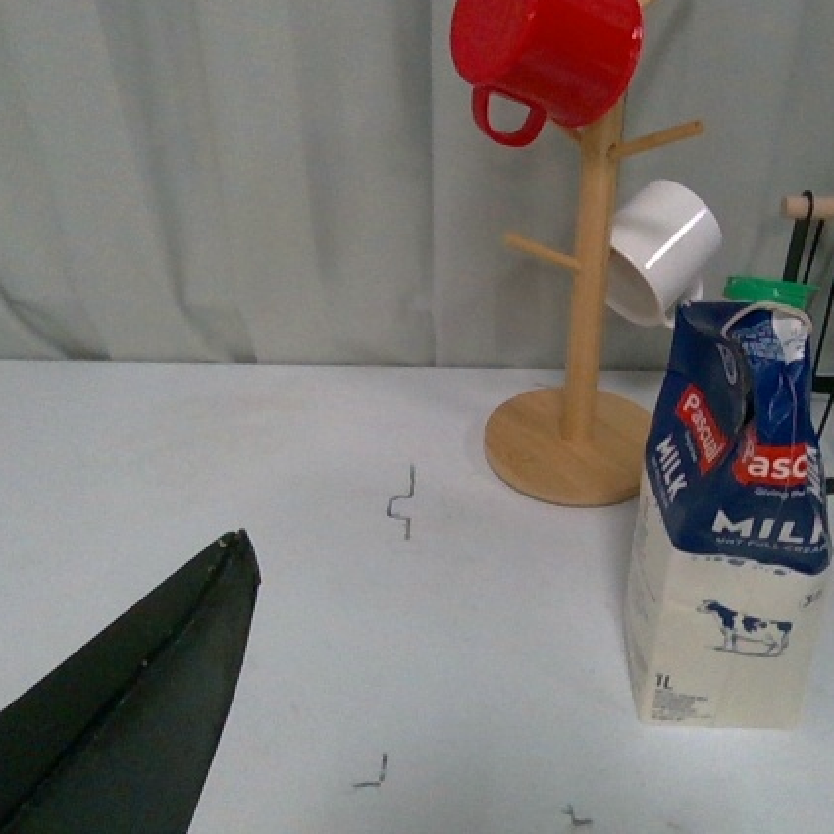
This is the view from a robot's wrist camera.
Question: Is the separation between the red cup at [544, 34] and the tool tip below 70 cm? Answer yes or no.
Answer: Yes

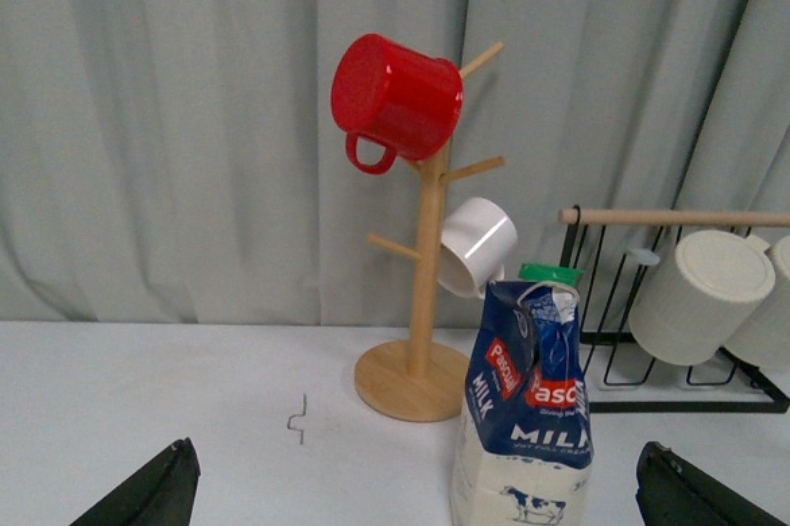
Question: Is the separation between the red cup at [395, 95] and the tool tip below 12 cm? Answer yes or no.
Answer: No

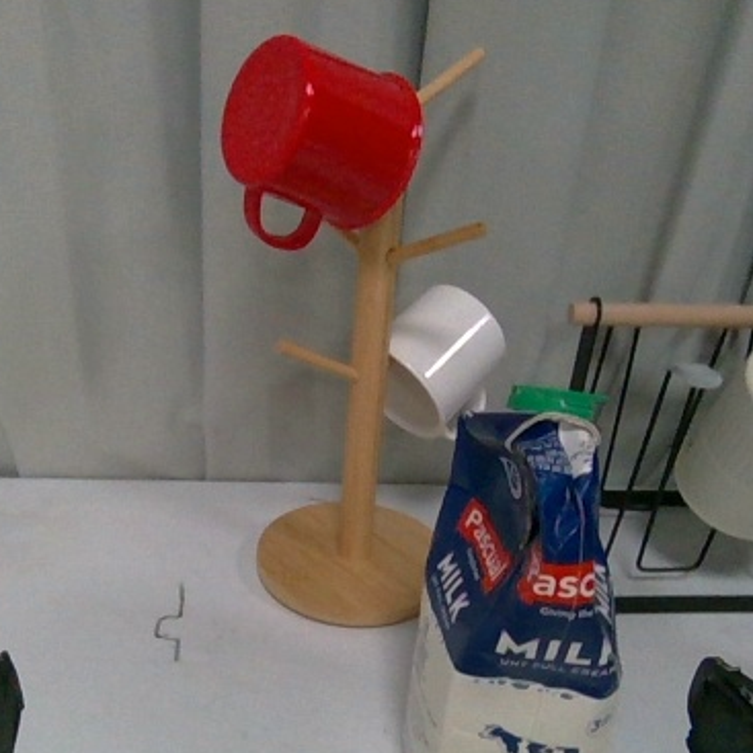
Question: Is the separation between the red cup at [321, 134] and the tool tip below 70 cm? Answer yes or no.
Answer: Yes

